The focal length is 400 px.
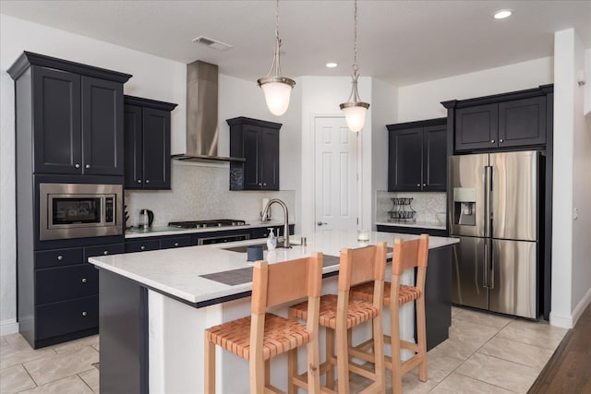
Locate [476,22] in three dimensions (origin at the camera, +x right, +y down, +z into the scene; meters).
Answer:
(1.70, -1.64, 3.79)

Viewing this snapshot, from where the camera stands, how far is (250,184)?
5.34 m

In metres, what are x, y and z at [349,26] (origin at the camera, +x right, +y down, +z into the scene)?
(0.52, -1.64, 3.87)

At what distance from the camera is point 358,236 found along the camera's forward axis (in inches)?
135

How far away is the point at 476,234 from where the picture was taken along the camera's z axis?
4.46m

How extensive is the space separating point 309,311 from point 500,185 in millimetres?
3203

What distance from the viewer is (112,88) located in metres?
3.75

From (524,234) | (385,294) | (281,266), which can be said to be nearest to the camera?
(281,266)

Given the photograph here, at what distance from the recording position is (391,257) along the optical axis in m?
2.78

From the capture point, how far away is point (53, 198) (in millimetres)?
3410

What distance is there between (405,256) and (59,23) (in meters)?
3.76

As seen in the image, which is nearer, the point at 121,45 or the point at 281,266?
the point at 281,266

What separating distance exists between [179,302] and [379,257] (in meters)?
1.14

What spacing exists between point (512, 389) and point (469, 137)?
291 cm

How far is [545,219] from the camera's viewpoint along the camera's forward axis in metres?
4.13

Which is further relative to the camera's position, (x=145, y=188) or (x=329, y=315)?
(x=145, y=188)

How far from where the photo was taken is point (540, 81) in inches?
188

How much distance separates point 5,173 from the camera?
3676 mm

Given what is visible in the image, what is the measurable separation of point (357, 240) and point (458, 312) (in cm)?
195

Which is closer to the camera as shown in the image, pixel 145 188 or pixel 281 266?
pixel 281 266

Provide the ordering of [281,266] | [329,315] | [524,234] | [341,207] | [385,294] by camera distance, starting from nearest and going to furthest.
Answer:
[281,266] → [329,315] → [385,294] → [524,234] → [341,207]

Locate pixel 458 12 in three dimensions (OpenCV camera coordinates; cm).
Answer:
(145, -165, 358)

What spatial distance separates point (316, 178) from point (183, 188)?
5.85 feet
